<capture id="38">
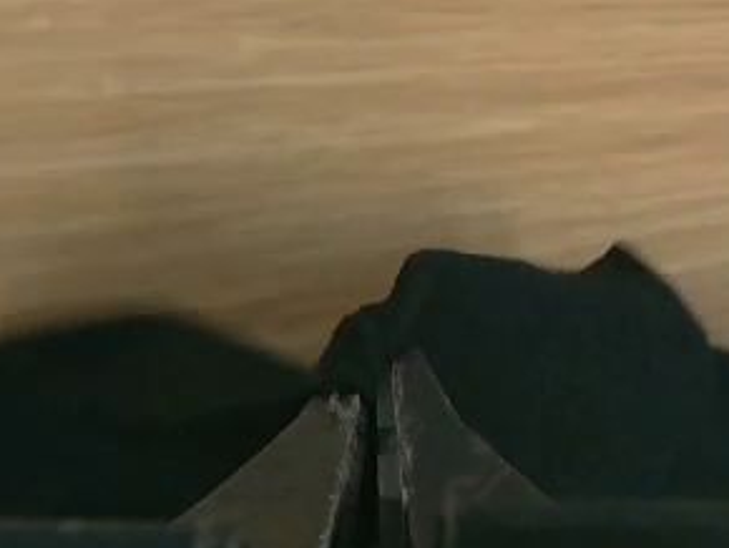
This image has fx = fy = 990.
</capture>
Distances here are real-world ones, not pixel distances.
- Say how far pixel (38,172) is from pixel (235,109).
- Approximately 64 millimeters.
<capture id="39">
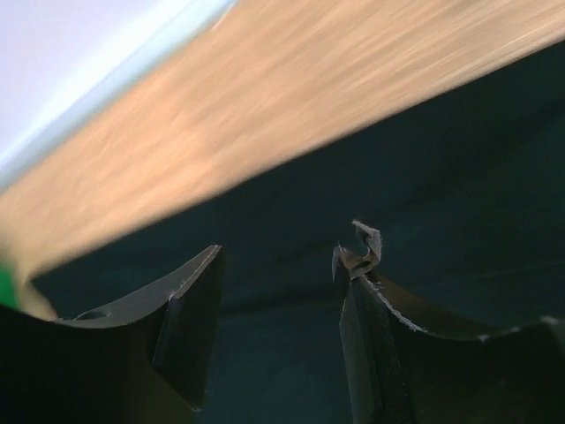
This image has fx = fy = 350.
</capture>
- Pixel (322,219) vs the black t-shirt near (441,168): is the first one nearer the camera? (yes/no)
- No.
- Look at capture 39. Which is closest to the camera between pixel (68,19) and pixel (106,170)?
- Pixel (68,19).
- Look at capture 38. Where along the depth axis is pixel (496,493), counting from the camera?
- Approximately 88 millimeters.
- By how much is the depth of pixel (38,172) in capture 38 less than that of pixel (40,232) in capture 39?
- 175 millimeters.
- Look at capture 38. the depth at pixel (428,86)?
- Approximately 346 millimeters.
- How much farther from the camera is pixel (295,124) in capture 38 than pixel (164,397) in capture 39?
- 247 millimeters.
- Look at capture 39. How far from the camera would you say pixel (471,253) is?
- Approximately 269 millimeters.
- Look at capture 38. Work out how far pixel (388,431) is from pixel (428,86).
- Approximately 255 millimeters.
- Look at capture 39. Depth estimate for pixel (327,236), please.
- Approximately 310 millimeters.
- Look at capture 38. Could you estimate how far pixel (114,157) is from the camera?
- Approximately 298 millimeters.
